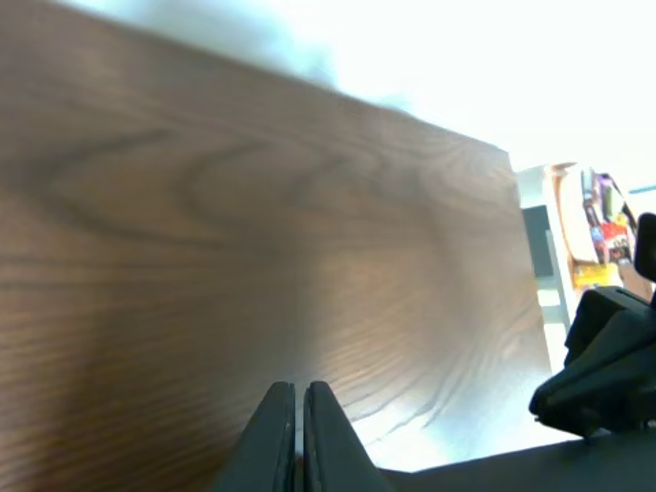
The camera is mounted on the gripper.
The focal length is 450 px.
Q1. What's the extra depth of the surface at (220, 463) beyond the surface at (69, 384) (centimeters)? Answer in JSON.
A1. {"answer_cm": 6.2}

